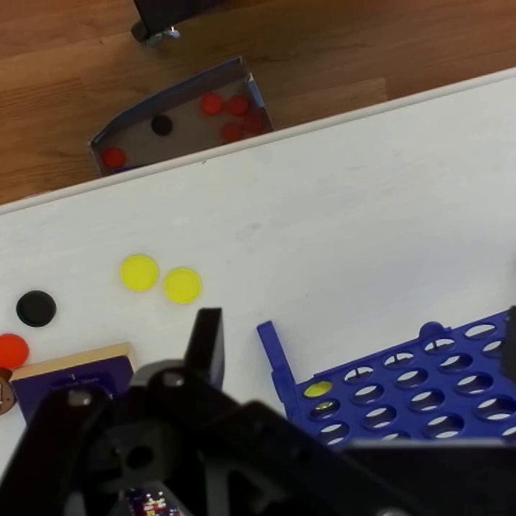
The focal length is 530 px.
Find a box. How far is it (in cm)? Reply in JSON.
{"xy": [140, 147], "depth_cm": 83.0}
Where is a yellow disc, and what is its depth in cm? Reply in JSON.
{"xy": [319, 389], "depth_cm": 42.8}
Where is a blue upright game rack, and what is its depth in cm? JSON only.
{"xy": [431, 394], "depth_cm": 36.5}
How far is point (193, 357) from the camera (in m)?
0.127
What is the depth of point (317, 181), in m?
0.446
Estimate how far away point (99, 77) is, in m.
1.011
